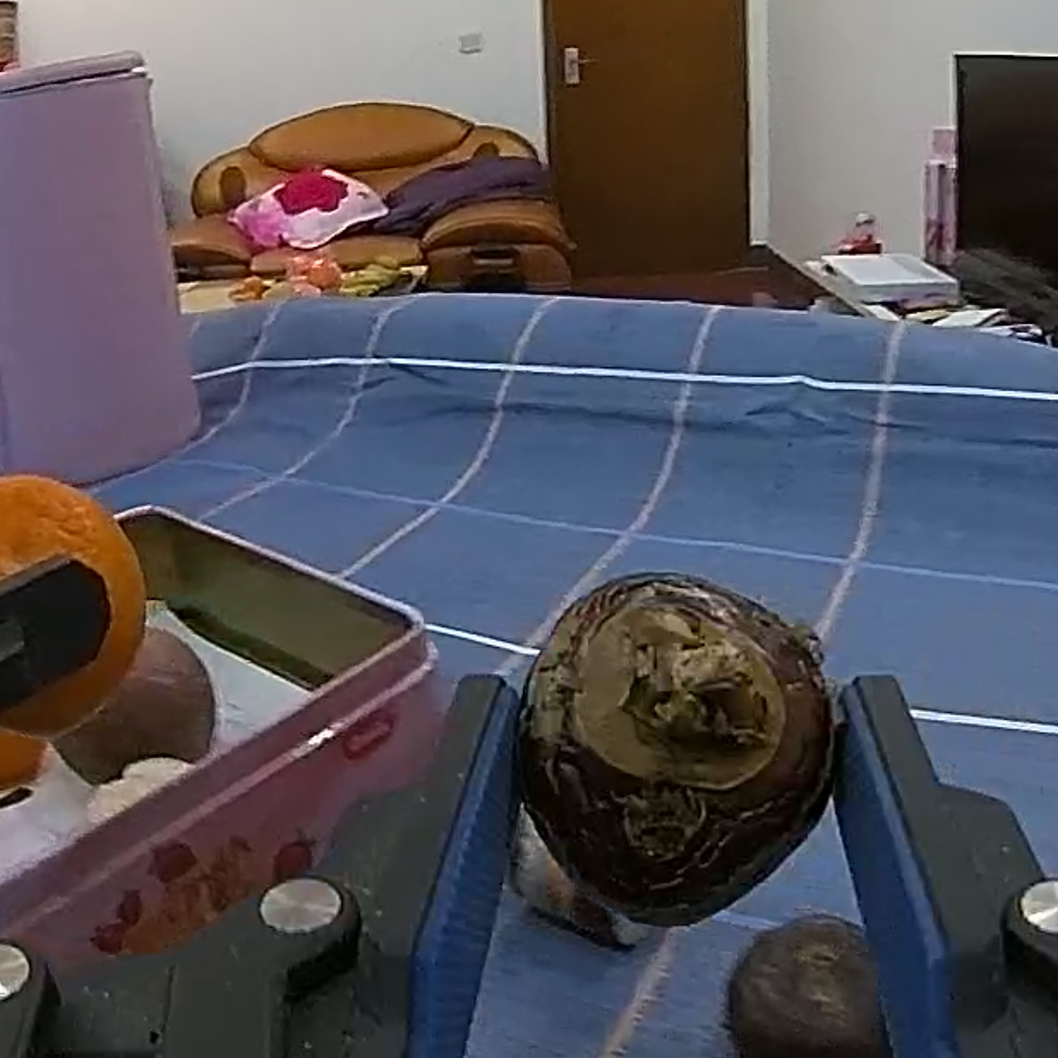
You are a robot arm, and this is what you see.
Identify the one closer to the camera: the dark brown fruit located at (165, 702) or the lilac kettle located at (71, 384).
The closer one is the dark brown fruit.
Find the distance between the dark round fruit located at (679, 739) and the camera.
0.107 m, roughly.
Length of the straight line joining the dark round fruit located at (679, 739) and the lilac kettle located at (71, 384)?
Somewhere around 0.477 m.
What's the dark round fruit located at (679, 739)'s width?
Around 0.036 m across.
